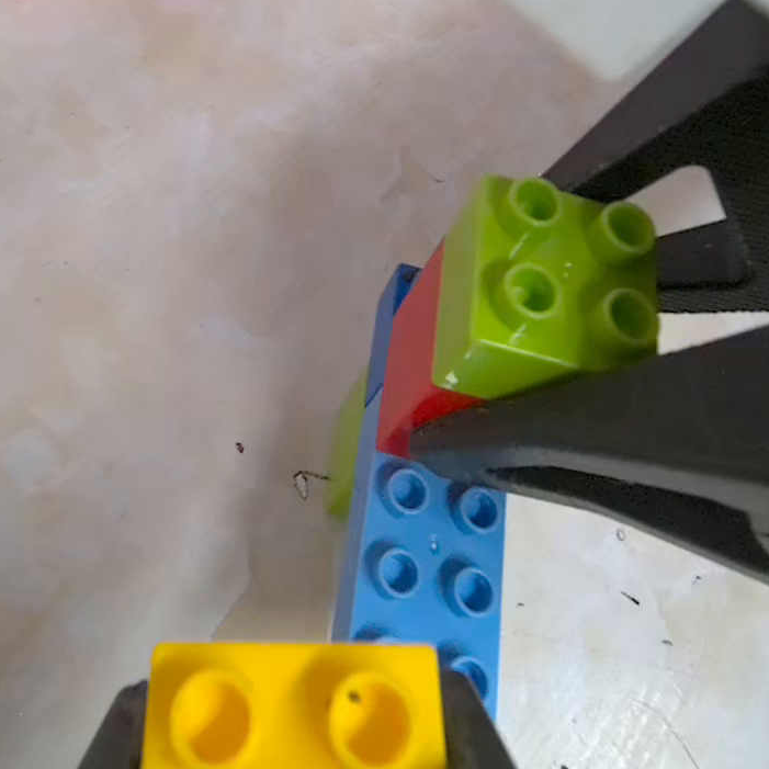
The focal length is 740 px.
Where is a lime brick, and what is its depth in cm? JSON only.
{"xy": [551, 259], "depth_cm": 12.2}
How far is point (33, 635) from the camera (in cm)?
18.7
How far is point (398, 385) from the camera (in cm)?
15.5
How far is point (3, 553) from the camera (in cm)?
19.4
